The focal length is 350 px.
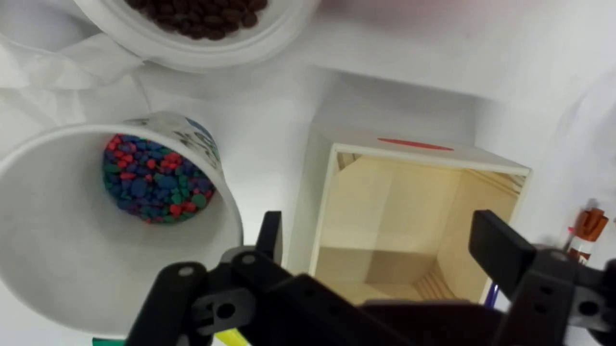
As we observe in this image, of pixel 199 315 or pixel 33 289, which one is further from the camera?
pixel 33 289

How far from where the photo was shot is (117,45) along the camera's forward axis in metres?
0.195

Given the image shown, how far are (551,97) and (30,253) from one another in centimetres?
32.9

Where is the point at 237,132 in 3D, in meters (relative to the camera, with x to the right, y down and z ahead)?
(-0.049, -0.029, 0.234)

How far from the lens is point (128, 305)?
0.155 meters

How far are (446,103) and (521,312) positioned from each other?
0.197m

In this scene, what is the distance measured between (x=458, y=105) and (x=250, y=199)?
0.164 meters

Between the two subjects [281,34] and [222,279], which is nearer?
[222,279]

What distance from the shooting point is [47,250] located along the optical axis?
14.7 centimetres

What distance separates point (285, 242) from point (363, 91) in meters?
0.126

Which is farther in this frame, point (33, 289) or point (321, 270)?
point (321, 270)

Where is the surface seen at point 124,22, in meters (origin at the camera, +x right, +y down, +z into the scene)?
(-0.102, -0.084, 0.193)

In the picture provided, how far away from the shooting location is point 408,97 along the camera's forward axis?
9.71 inches

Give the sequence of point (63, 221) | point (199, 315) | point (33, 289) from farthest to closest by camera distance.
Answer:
1. point (63, 221)
2. point (33, 289)
3. point (199, 315)

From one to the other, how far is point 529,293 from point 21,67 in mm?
226

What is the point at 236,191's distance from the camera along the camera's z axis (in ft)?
0.815

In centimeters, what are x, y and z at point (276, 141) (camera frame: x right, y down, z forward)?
(-2.3, -2.4, 24.1)

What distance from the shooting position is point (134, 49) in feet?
0.641

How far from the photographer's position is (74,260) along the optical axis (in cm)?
15.7

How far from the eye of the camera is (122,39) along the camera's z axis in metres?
0.193

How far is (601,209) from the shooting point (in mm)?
307

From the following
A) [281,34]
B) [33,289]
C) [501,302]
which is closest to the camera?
[33,289]

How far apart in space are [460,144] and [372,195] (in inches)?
2.99
